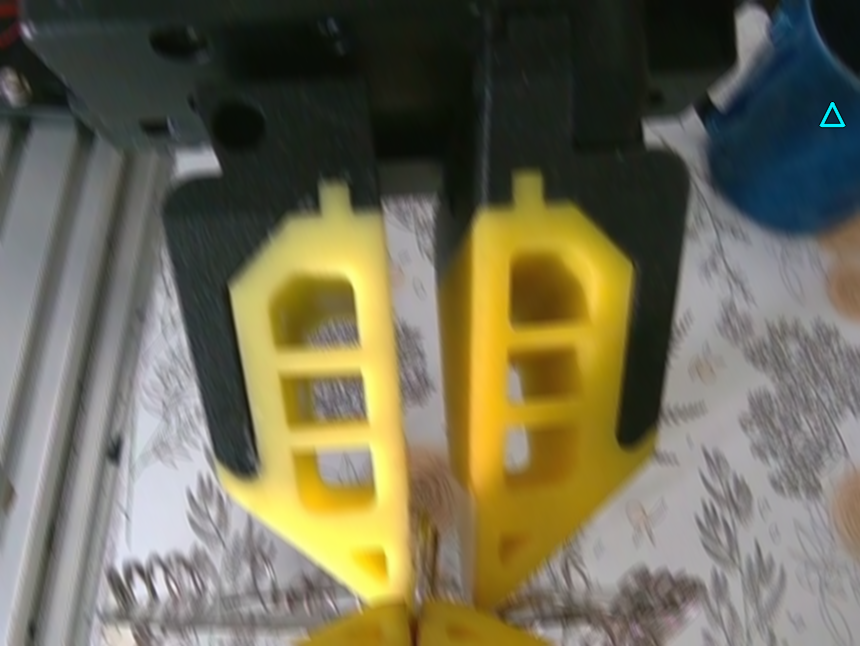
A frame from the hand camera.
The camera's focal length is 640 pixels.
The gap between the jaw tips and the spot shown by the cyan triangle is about 257 millimeters.
